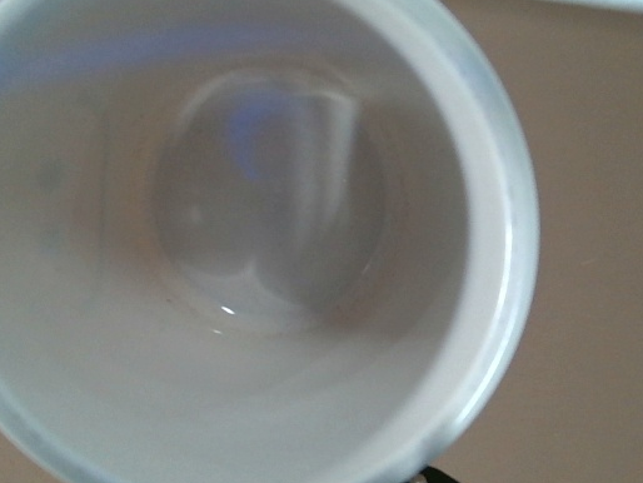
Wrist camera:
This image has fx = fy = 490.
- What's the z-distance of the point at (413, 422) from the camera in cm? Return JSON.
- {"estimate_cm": 7.8}
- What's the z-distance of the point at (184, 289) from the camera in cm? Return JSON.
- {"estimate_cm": 15.1}
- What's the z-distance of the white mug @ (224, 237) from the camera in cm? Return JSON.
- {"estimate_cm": 15.7}
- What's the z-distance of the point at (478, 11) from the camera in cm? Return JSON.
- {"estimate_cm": 18.4}
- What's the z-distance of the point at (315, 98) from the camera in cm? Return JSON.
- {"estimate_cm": 15.0}
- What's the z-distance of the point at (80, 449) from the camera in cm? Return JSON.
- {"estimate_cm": 7.8}
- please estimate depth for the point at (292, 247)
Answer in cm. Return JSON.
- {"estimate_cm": 16.0}
